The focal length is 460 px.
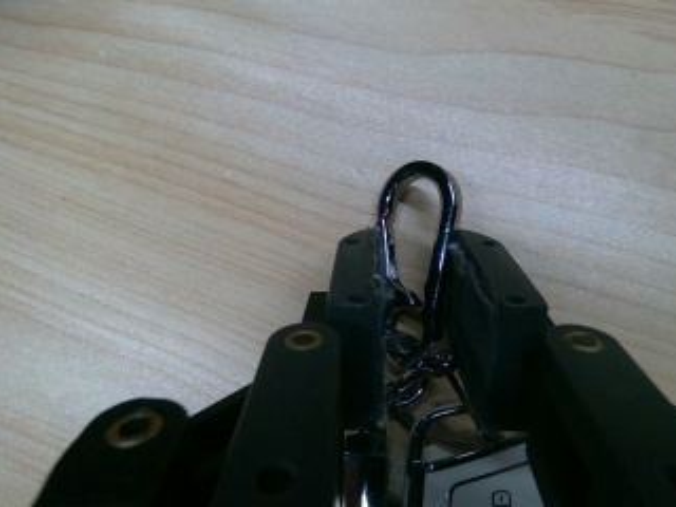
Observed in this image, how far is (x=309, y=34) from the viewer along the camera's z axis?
0.397 ft

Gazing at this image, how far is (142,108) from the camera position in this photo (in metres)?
0.123

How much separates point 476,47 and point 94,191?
0.105 m

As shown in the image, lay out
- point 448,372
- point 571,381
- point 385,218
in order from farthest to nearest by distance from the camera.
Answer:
point 385,218 → point 448,372 → point 571,381

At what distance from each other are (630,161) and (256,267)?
98mm

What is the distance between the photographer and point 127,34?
12.6 cm

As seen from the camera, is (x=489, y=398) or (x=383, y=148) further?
(x=383, y=148)

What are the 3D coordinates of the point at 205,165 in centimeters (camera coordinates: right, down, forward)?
(-3.3, -2.2, 11.9)

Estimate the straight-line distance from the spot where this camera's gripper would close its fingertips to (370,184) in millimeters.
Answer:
26

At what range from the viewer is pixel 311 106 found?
4.67 inches

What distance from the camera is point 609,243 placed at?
0.354 feet

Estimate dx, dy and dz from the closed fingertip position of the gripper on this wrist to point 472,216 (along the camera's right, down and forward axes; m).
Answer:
(0.015, -0.016, 0.000)

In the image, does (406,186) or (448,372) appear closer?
(448,372)

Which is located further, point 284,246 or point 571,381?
point 284,246

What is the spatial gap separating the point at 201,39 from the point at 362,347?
9.6 centimetres

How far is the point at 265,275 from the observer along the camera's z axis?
0.375ft

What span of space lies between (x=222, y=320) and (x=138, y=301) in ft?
0.071

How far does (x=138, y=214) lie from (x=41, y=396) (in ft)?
0.160

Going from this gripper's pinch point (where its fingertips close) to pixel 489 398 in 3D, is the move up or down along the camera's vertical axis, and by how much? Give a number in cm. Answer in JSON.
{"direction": "down", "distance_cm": 1.7}

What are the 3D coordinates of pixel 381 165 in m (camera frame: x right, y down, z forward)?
(0.011, -0.022, 0.115)

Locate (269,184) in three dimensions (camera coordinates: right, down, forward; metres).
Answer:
(-0.017, -0.017, 0.117)

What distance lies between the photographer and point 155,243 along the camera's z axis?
118mm

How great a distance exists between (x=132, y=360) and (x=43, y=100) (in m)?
0.072

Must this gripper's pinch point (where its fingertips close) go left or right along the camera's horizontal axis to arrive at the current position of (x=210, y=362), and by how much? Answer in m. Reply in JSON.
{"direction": "left", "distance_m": 0.049}

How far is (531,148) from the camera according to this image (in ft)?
0.368

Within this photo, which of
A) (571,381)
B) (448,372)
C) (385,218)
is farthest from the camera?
(385,218)

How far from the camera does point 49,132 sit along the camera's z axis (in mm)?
124
